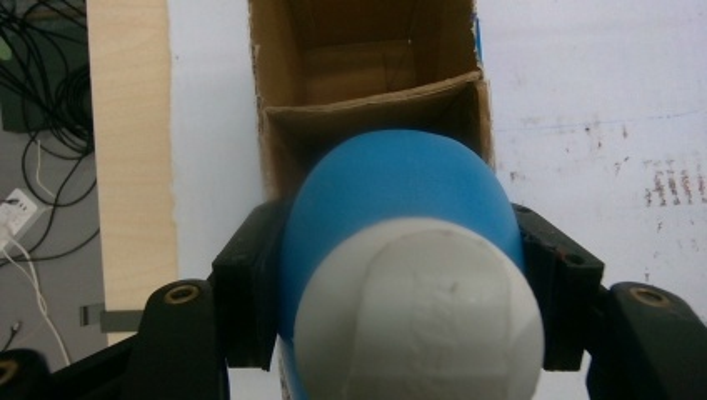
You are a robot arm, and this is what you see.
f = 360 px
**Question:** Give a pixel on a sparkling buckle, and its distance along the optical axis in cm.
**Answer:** Sparkling buckle not found.

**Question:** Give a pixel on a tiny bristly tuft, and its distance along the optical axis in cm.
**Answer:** Not in the image.

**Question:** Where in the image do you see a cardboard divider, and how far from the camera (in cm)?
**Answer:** [372, 99], 16 centimeters

